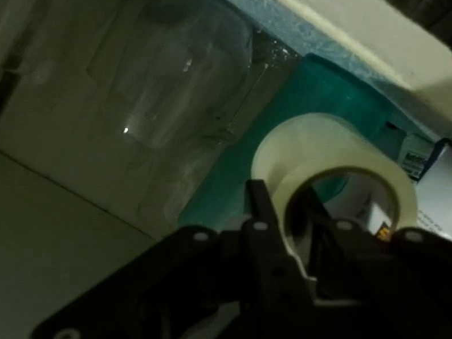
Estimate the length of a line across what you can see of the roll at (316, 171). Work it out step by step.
Real size ~ 5.8 cm
Edges: (251, 173), (402, 170)
Size in pixels = sqrt((402 - 251)**2 + (173 - 170)**2) = 151 px
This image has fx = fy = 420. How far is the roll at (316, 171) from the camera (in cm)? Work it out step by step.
Depth = focal length * real size / size in pixels = 420 * 5.8 / 151 = 16.1 cm
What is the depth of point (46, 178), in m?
0.50
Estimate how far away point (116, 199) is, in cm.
50.1
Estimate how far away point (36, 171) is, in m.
0.49
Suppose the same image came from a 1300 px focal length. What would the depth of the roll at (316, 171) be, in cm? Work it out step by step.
Depth = focal length * real size / size in pixels = 1300 * 5.8 / 151 = 49.9 cm
